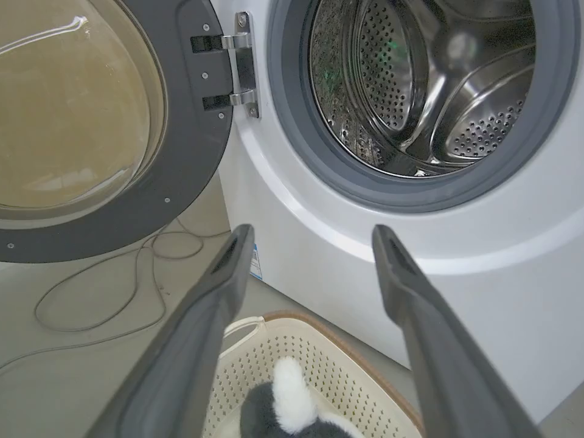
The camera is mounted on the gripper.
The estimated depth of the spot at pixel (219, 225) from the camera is 93.2 centimeters.
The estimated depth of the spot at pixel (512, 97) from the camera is 53.9 centimeters.
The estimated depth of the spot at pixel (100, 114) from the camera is 34.8 centimeters.
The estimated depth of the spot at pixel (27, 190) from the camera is 35.0 centimeters.
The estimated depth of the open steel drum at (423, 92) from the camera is 63.1 centimeters.
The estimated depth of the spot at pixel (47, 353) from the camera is 60.1 centimeters.
